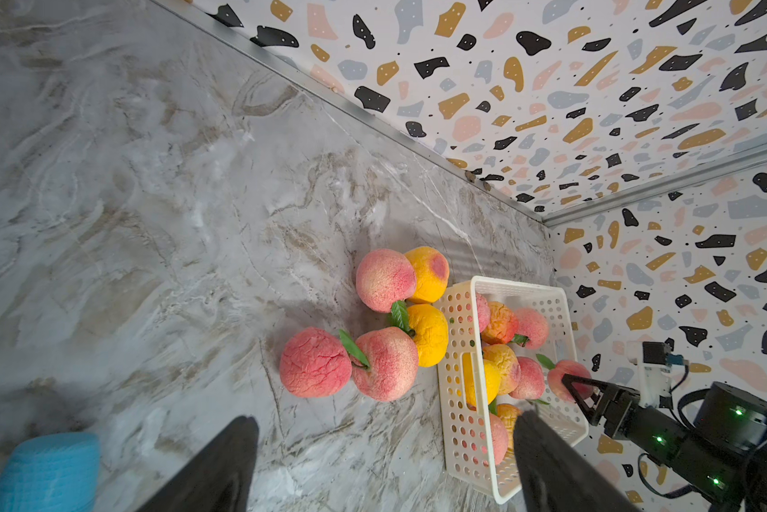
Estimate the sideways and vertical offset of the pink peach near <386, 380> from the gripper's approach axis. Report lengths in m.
0.001m to the right / 0.150m down
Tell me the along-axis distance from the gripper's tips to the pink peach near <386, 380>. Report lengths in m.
0.154m
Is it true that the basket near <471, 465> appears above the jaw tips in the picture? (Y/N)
N
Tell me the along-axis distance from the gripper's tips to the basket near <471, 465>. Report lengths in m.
0.168m
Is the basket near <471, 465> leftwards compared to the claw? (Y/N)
N
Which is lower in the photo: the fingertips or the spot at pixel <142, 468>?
the spot at pixel <142, 468>
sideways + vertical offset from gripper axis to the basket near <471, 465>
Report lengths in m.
0.107m to the right / 0.303m down
